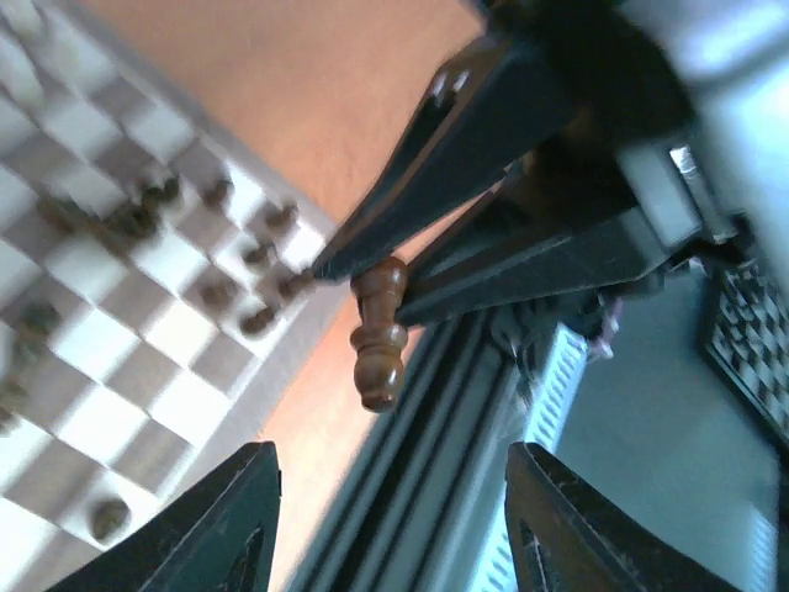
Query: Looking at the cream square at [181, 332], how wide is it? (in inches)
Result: About 1.2in, judging by the image.
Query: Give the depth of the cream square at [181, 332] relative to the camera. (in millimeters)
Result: 277mm from the camera.
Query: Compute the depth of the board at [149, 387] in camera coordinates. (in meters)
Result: Its depth is about 0.261m.
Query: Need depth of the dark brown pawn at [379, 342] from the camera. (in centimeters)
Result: About 12.0cm from the camera.
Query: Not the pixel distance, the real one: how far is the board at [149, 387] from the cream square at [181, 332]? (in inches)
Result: Estimated: 1.4in.
